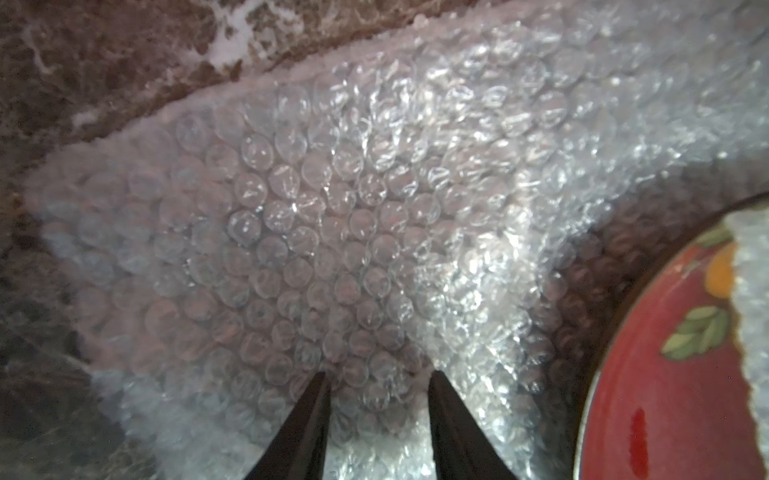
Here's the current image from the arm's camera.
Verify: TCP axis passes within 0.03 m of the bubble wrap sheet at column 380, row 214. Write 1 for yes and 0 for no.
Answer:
0
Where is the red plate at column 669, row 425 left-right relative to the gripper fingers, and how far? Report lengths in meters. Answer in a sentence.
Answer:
I need to move sideways to line up with the red plate at column 669, row 425, and the move is 0.103 m right.
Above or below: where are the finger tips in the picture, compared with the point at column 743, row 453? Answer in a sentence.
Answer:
In the picture, the finger tips are above the point at column 743, row 453.
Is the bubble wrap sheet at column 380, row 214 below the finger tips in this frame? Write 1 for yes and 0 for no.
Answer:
0.
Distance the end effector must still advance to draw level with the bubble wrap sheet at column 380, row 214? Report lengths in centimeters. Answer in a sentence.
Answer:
The fingertips would draw level with the bubble wrap sheet at column 380, row 214 after a forward move of 2.6 cm.
